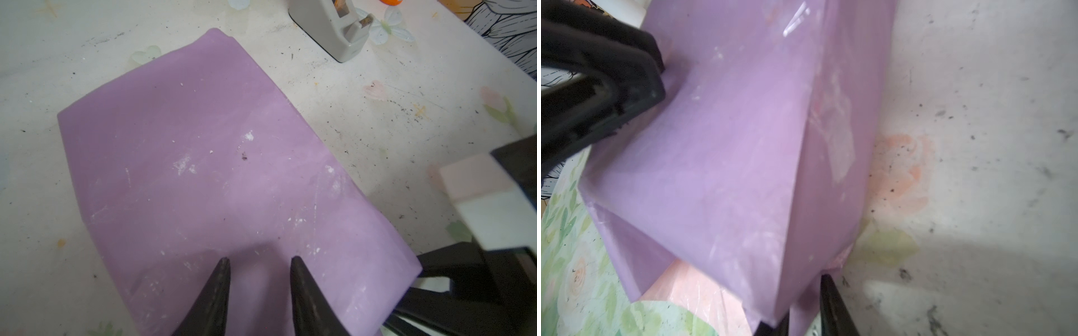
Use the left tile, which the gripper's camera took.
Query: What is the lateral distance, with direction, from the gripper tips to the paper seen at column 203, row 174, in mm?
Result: left 33
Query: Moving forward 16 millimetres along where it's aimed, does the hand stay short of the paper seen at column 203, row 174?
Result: Yes
